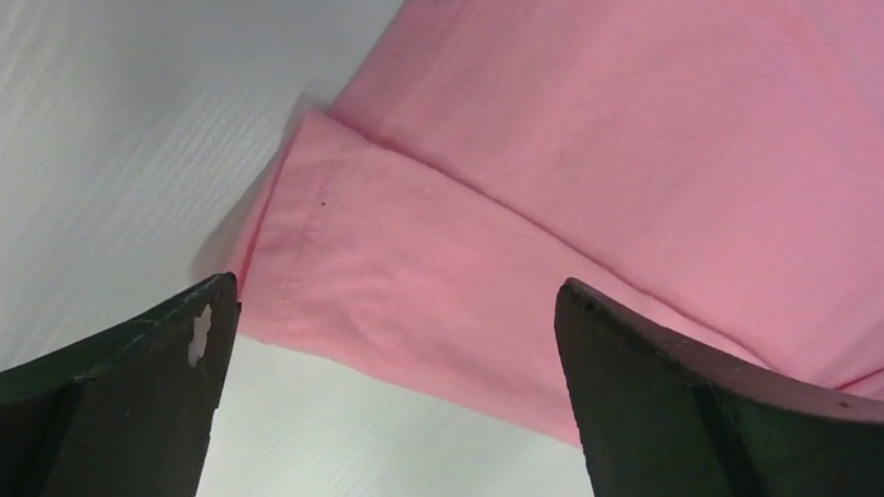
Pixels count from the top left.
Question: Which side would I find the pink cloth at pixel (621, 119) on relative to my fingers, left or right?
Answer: right

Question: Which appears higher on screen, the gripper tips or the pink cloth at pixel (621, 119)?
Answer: the pink cloth at pixel (621, 119)

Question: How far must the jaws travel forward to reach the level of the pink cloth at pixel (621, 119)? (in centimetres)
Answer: approx. 10.1 centimetres

